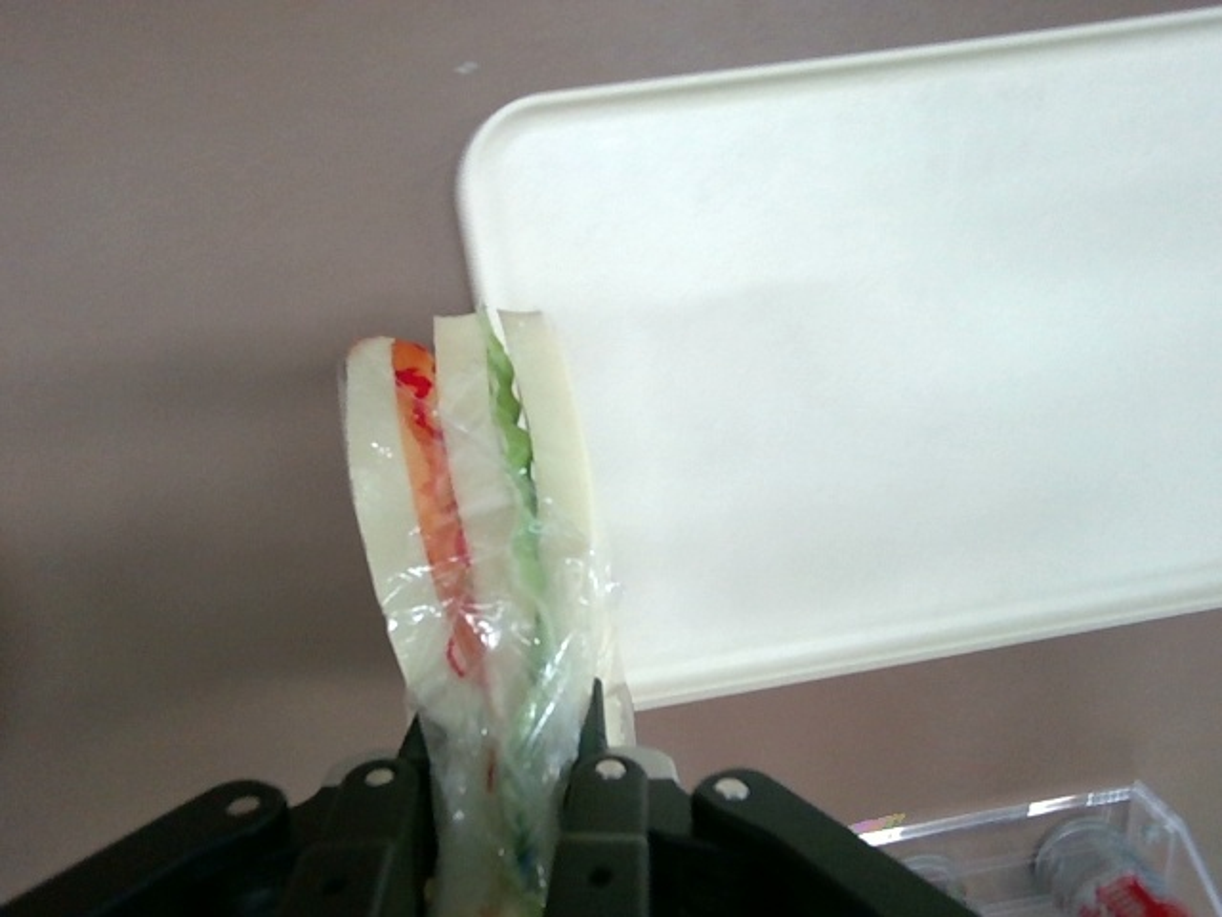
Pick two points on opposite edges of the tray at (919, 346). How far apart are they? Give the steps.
Physical size ≈ 27.9 cm
Edge pixels: (834, 59), (911, 662)
Size in the image = sqrt((911 - 834)^2 + (662 - 59)^2) = 608 px
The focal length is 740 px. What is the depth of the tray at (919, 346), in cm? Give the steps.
Distance from the camera = focal length * physical size / size in the image = 740 * 27.9 / 608 = 34.0 cm
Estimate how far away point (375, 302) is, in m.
0.29
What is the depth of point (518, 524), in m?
0.13
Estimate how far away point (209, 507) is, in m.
0.32
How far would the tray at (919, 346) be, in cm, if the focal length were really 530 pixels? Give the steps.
Distance from the camera = focal length * physical size / size in the image = 530 * 27.9 / 608 = 24.3 cm
